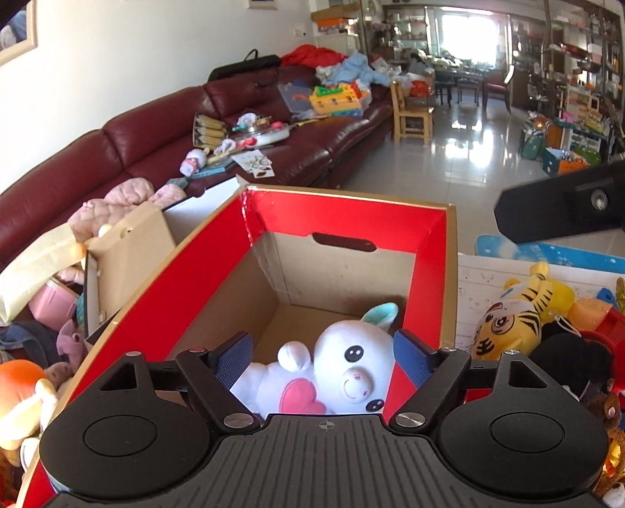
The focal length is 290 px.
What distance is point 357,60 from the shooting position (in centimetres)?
208.7

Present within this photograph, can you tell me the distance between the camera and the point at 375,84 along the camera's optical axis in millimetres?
2231

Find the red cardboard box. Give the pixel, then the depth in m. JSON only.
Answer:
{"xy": [352, 219], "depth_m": 0.335}

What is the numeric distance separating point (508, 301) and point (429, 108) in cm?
255.2

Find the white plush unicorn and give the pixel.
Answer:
(332, 367)

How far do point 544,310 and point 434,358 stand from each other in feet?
1.15

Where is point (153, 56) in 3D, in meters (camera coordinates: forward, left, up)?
(1.125, 0.974, 1.184)

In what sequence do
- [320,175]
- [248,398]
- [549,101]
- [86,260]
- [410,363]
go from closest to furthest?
[410,363], [248,398], [86,260], [320,175], [549,101]

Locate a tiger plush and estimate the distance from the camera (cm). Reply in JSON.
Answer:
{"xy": [512, 321], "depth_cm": 31.2}

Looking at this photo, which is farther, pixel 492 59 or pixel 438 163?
pixel 492 59

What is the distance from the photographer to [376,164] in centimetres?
210.2

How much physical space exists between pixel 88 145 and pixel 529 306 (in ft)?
4.99

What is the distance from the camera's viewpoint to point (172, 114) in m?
1.20

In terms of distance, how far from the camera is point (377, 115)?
1969 mm

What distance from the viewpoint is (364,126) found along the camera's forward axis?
1.78 m

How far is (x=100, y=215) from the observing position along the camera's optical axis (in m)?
0.79

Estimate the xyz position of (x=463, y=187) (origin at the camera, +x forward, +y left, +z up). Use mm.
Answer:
(1744, -925, 516)

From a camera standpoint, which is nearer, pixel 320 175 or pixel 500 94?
pixel 320 175

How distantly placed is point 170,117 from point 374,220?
4.588ft

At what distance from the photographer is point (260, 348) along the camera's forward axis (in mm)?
407
